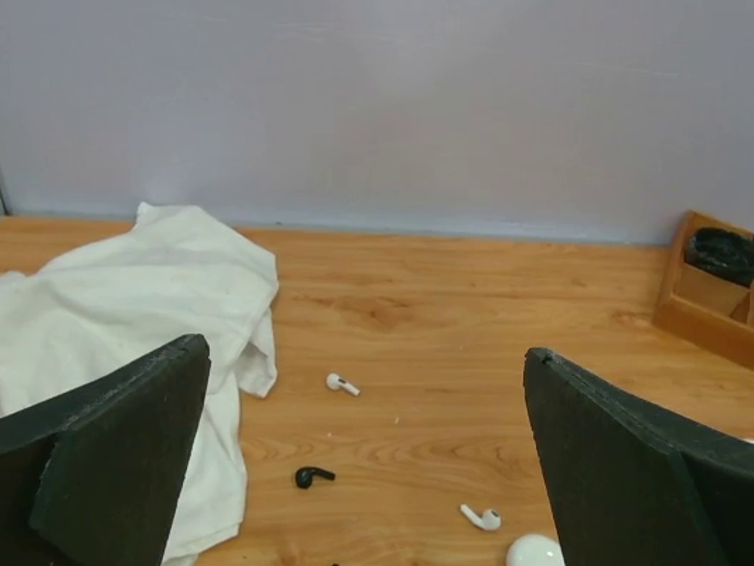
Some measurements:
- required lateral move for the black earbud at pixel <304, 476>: left
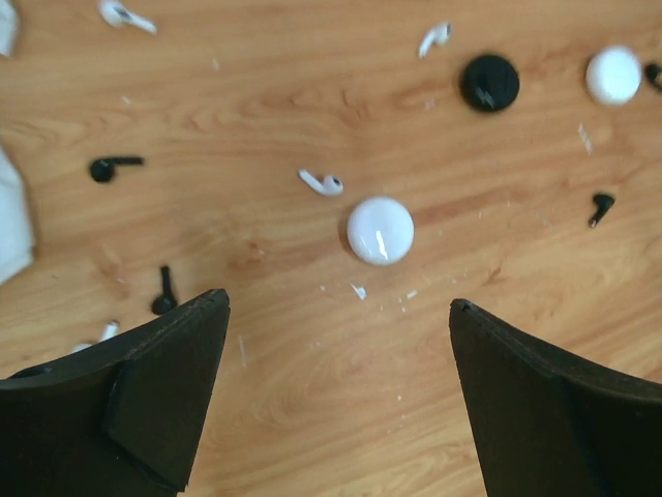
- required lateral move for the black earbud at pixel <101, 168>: left
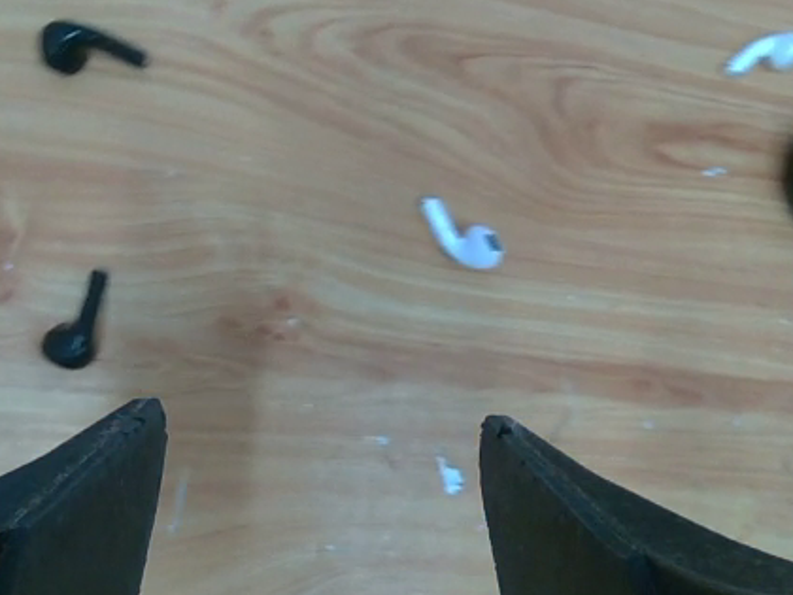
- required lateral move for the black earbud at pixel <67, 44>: left
